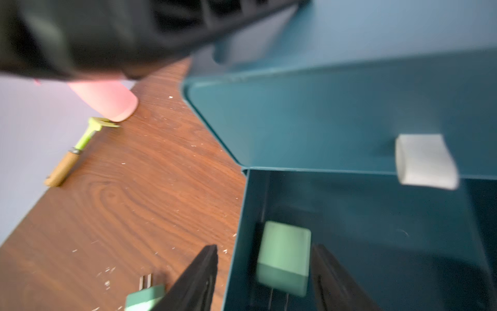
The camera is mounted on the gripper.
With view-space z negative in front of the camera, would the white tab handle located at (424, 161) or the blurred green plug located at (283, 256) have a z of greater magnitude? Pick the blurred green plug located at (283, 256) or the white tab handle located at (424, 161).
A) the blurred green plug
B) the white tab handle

A

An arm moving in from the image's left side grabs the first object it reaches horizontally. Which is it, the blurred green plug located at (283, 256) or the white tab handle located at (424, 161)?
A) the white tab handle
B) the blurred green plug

B

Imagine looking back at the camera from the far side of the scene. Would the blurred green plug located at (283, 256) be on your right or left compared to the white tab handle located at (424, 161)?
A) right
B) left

A

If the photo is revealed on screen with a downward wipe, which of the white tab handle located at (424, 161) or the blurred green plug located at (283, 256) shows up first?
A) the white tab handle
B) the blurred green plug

A

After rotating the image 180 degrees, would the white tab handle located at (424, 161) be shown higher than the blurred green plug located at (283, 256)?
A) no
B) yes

A

